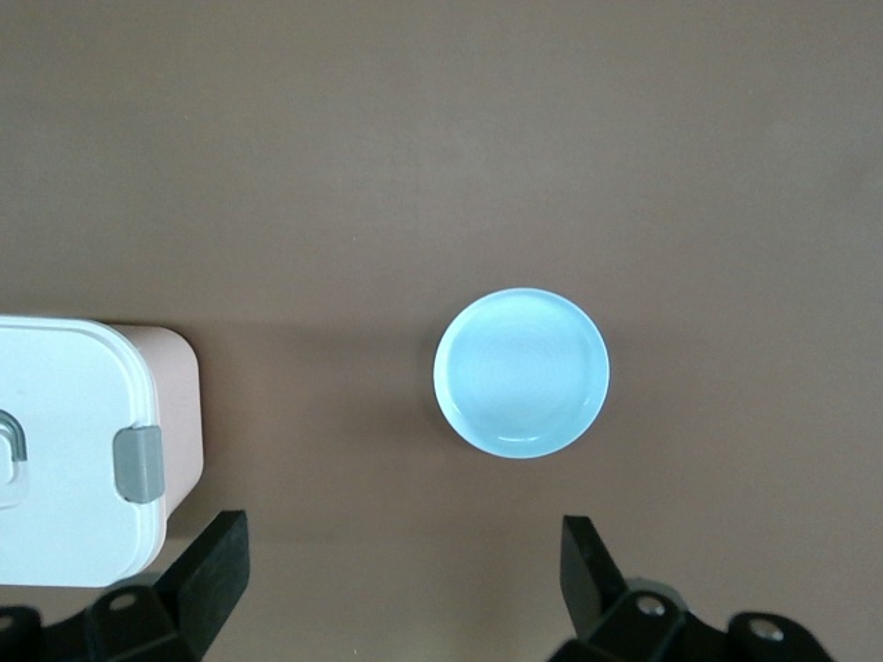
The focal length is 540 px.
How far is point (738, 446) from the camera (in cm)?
58.8
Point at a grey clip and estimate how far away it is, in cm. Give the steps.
Position in the image: (140, 464)
Endpoints: (136, 426), (140, 503)
Apparent size = √((140 − 136)² + (503 − 426)²) = 77 px
Real size ≈ 6.6 cm
Distance = focal length × real size / apparent size = 540 × 6.6 / 77 = 46.3 cm
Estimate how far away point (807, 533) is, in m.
0.602
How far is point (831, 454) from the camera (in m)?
0.586
